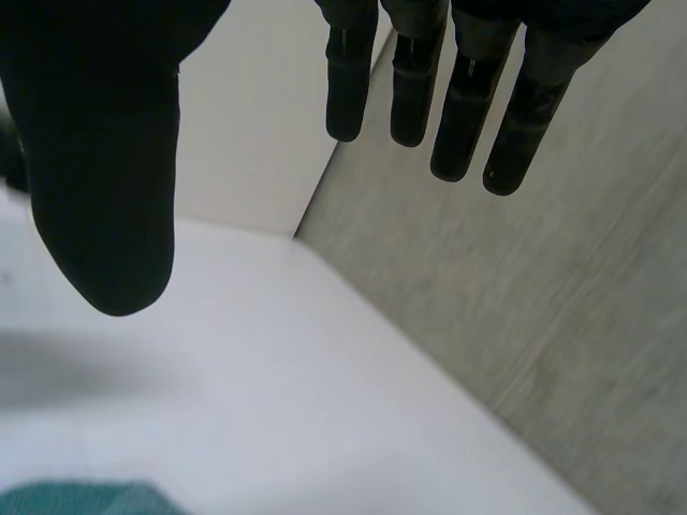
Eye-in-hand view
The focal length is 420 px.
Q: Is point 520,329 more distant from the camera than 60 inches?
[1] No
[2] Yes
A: 1
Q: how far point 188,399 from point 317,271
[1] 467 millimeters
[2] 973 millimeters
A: 1
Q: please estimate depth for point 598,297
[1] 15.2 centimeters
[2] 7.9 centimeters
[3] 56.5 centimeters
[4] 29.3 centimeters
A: 3
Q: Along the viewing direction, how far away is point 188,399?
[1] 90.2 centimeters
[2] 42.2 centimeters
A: 2
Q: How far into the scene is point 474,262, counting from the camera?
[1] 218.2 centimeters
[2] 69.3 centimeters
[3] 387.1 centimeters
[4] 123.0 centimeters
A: 2
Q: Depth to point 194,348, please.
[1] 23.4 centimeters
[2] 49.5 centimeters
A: 2
